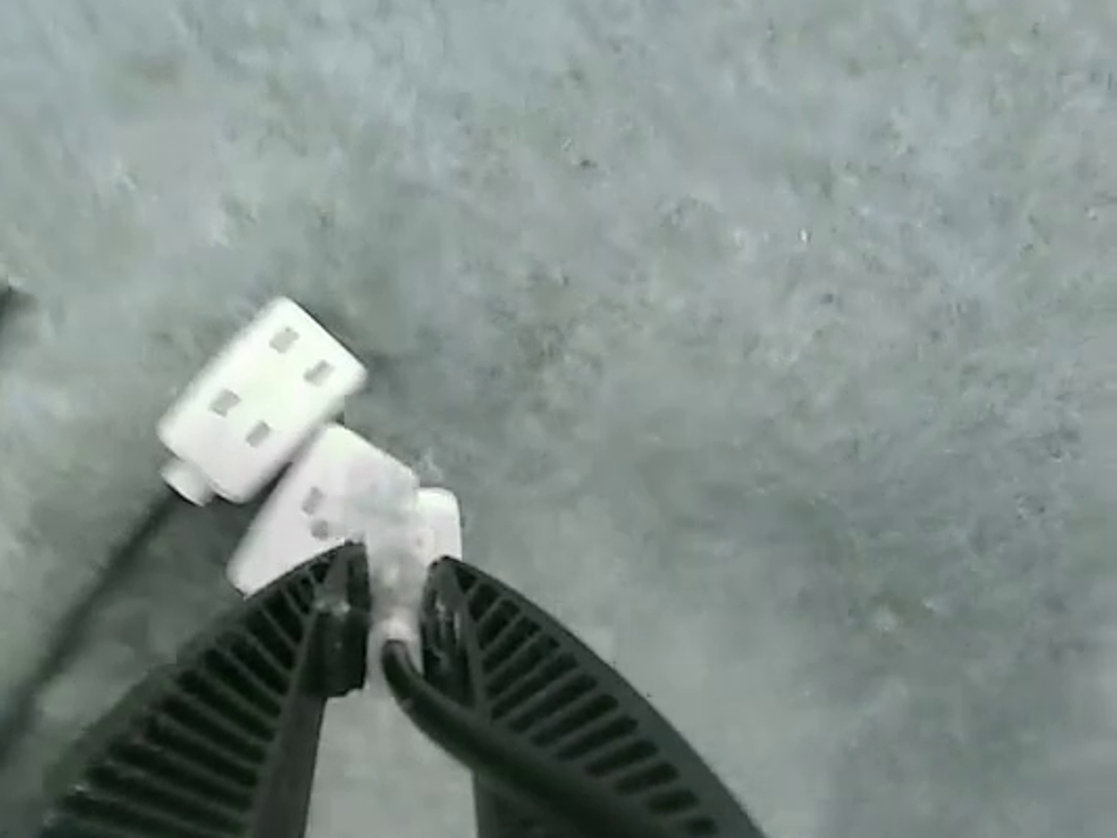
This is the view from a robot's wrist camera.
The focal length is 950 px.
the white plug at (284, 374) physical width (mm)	31
